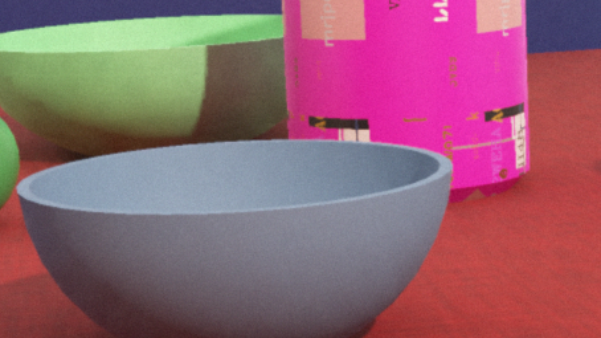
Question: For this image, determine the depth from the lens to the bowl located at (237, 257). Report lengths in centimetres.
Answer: 40.6 cm

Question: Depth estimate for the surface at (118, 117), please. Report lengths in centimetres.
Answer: 73.4 cm

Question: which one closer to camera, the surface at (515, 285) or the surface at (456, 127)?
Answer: the surface at (515, 285)

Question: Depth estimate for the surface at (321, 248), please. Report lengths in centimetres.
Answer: 41.0 cm

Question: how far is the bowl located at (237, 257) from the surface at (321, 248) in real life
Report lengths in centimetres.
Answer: 1.9 cm

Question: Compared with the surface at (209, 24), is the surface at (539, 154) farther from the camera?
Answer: no

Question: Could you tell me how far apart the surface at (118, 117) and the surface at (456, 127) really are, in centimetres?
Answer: 16.5 cm

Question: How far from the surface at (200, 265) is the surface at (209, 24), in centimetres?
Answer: 46.9 cm

